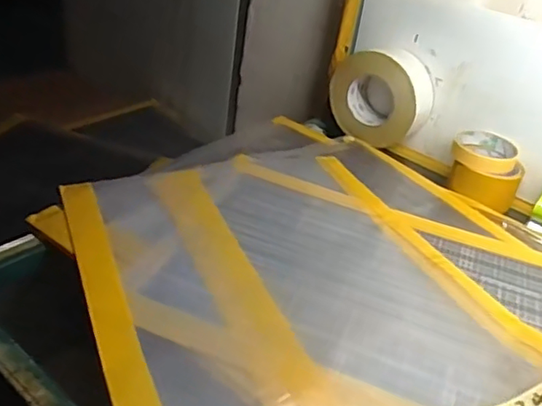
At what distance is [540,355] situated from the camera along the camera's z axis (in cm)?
49.4

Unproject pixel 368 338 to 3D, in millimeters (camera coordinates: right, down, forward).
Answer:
(90, 124, 517)

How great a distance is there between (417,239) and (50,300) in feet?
1.39

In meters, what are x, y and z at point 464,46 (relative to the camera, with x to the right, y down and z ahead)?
(0.269, -0.218, 0.787)

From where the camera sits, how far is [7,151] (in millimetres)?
1073

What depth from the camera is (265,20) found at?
1081mm

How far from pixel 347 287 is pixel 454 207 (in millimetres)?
245

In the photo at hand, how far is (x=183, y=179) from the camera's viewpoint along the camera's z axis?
70.5 centimetres

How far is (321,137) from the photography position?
2.951ft

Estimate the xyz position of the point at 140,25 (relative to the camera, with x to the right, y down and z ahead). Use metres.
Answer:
(-0.372, -0.510, 1.620)

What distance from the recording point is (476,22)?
76.6 cm

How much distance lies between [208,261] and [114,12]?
1.23m

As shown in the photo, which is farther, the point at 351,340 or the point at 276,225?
the point at 276,225

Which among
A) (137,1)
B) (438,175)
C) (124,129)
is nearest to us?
(438,175)

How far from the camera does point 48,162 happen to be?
110.6 centimetres

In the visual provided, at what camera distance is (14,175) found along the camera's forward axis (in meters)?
1.08

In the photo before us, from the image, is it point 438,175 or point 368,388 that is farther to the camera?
point 438,175

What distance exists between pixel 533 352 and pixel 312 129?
1.712ft

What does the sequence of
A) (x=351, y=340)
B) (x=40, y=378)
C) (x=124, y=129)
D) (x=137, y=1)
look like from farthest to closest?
(x=137, y=1), (x=124, y=129), (x=351, y=340), (x=40, y=378)

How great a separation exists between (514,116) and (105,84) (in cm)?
120.3

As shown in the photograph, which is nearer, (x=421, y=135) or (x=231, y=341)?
(x=231, y=341)

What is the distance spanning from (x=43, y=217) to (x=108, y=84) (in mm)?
1101

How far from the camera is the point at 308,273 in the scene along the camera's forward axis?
0.58 m
